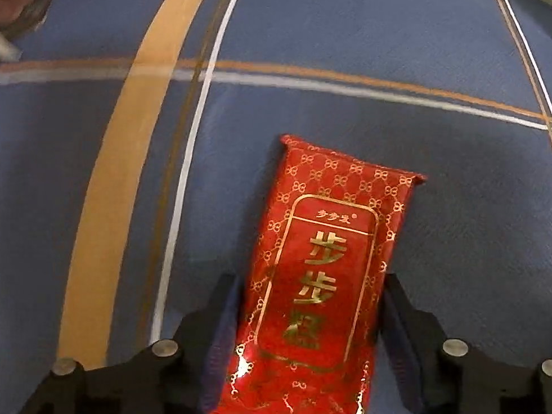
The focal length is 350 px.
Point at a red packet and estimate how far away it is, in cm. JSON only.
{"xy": [296, 388], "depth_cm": 8.9}
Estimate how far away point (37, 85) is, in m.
0.15
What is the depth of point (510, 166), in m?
0.15
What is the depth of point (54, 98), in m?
0.14
